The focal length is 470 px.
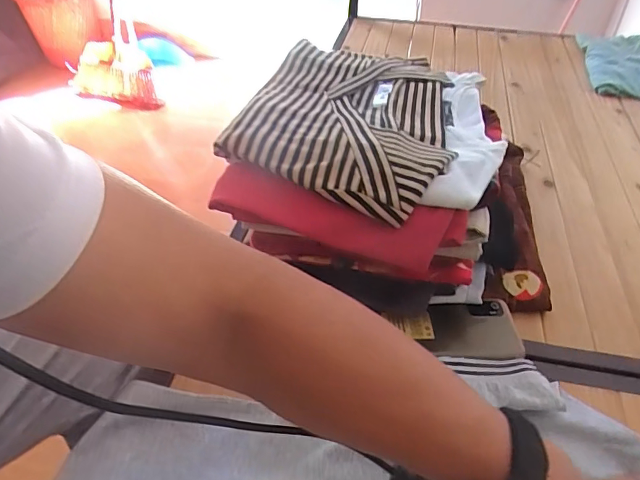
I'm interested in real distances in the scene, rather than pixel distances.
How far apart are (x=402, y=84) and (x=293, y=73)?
0.420 ft

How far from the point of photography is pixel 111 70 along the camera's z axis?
160.6cm

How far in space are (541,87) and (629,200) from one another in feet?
1.314

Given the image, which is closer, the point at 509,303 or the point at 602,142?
the point at 509,303

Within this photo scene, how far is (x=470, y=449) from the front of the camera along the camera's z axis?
0.248 metres

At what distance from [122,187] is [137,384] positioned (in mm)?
235

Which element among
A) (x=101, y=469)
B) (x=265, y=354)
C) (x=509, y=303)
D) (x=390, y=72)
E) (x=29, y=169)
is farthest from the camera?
(x=390, y=72)

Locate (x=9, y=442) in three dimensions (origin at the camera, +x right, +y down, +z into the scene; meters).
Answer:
(-0.248, 0.163, 0.387)

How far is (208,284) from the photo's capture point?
234 mm

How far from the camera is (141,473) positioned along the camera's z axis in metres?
0.374

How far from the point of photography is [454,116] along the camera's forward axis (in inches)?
20.19

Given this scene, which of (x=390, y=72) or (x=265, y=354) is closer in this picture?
(x=265, y=354)

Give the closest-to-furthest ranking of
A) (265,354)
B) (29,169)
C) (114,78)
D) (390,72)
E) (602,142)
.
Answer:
1. (29,169)
2. (265,354)
3. (390,72)
4. (602,142)
5. (114,78)

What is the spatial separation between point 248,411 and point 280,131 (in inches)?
9.84

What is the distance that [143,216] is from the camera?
229 mm

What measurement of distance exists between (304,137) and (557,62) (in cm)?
85.3

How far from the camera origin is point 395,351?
258mm

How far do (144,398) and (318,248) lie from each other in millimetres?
196

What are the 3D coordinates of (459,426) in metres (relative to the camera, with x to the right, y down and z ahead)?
(0.077, 0.103, 0.250)

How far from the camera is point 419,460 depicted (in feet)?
0.840

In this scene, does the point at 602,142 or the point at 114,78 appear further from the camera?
the point at 114,78

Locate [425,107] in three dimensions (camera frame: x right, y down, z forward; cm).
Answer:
(12.5, -15.8, 54.8)

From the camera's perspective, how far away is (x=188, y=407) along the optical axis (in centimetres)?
40.4
